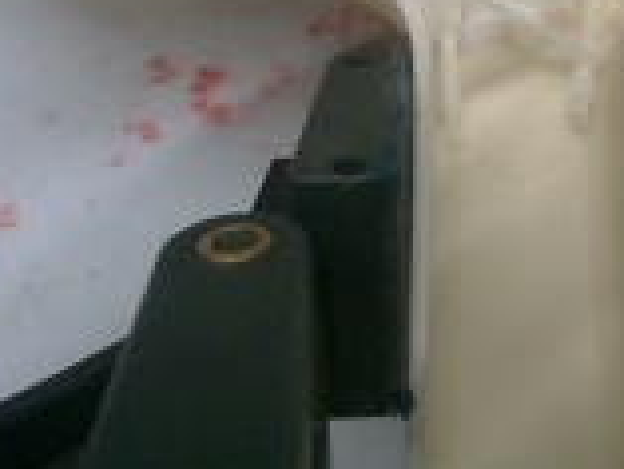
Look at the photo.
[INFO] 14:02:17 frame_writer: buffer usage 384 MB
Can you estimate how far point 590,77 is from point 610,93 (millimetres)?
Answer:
About 3 mm
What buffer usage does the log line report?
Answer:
The log line reports a buffer usage of 384 MB.
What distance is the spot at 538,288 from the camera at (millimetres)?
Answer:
About 95 mm
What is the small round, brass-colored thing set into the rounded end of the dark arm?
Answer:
It is a metal ring around a hole, like a bushing or eyelet at a joint.
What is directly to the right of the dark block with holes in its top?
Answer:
A cream-colored item that looks like fabric is directly to the right of the dark block.
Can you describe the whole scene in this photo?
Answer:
A dark mechanical arm or gripper part with a brass-colored ring reaches in from the bottom, next to a dark block with holes. On the right is a cream, fabric-like item with cord-like strips near the top. Behind them is a pale surface with scattered red marks, and the image is rather blurry.
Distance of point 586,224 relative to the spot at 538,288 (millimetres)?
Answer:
About 9 mm
